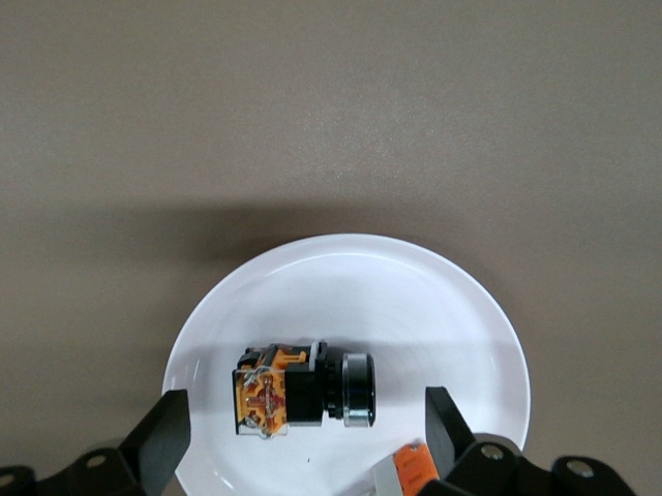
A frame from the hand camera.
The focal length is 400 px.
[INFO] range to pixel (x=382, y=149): 20 centimetres
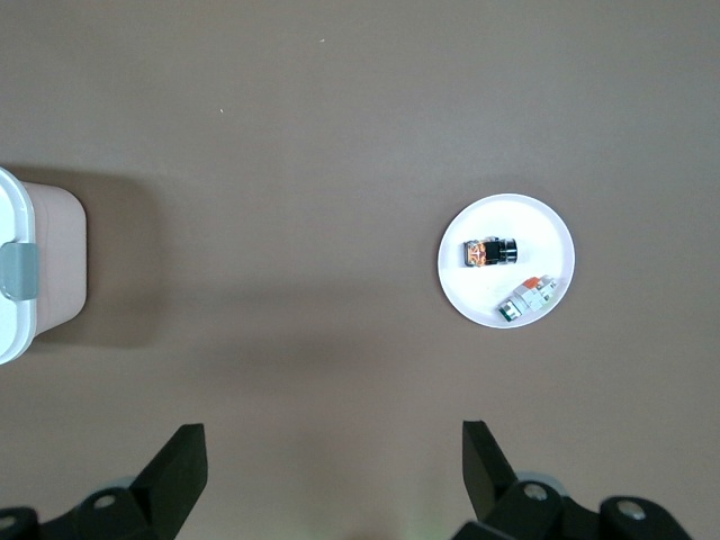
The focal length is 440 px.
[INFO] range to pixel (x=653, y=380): 62 centimetres
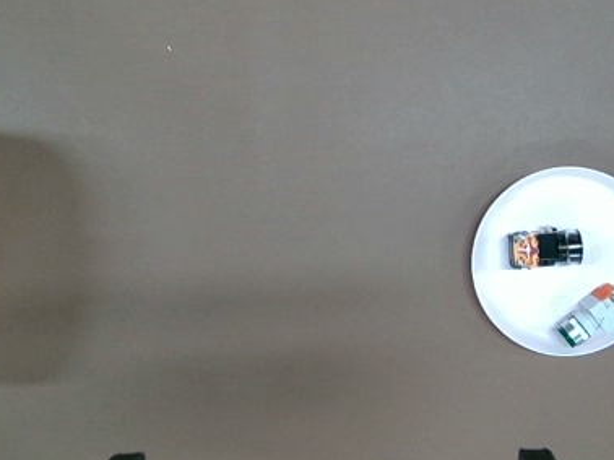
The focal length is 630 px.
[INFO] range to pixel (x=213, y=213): 65 centimetres
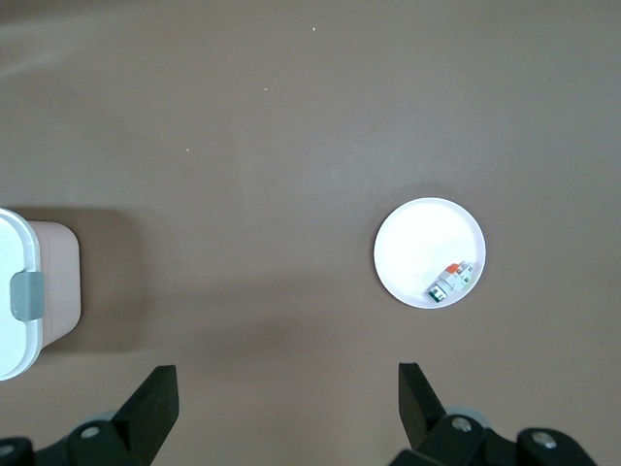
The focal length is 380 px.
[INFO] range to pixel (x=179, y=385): 66 centimetres
